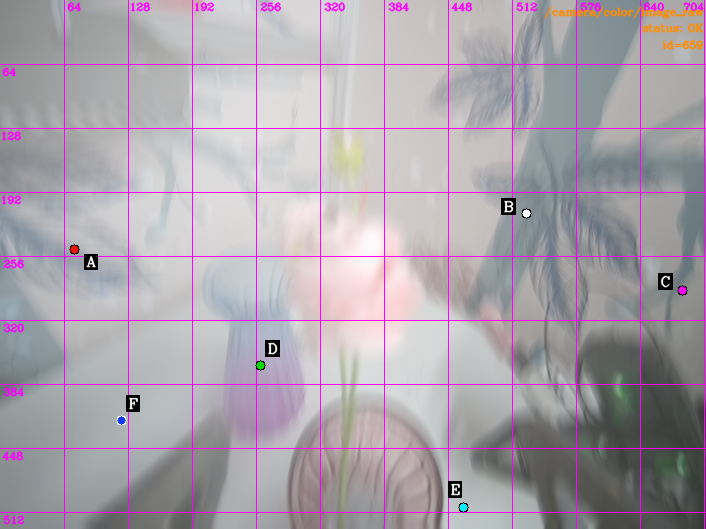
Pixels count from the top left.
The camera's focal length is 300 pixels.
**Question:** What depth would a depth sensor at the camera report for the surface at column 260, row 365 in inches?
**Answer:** Around 14.0 in.

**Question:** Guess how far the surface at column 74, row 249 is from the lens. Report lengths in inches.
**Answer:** 17.5 in or so.

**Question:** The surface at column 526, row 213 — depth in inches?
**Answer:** Around 21.1 in.

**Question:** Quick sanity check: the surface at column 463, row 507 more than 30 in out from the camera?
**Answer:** no

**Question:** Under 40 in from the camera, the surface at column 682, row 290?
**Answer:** yes

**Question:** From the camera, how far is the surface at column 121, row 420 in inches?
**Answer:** Close to 16.4 in.

